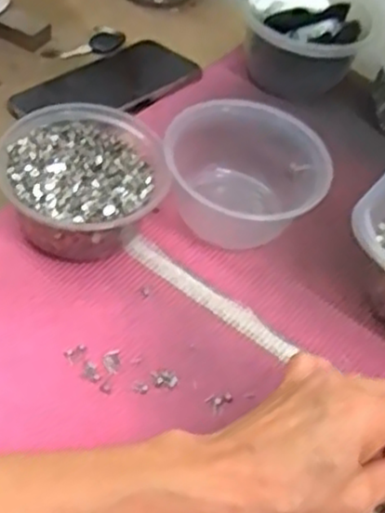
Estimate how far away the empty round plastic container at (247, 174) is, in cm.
52.4
